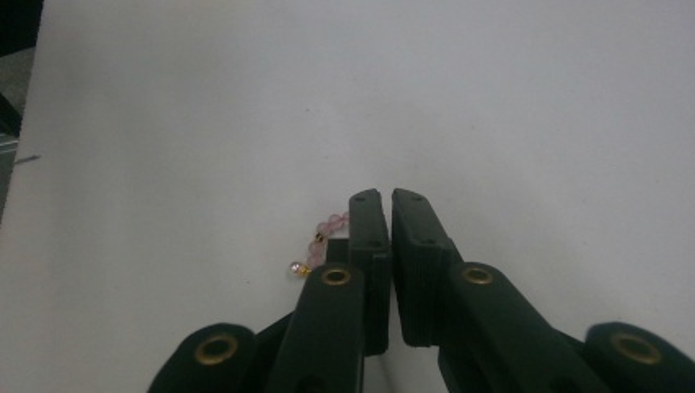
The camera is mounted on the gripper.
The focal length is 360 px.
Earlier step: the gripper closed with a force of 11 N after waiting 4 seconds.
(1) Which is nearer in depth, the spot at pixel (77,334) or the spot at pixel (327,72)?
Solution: the spot at pixel (77,334)
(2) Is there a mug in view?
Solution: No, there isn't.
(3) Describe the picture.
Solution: A dark two-fingered gripper is over a white surface, partly covering a string of pink beads with small gold-coloured pieces.
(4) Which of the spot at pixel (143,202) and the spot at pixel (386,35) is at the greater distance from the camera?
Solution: the spot at pixel (386,35)
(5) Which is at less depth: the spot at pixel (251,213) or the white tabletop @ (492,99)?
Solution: the spot at pixel (251,213)
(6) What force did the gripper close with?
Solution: The gripper closed with a force of 11 N.
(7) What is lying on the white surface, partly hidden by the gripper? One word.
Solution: Beads
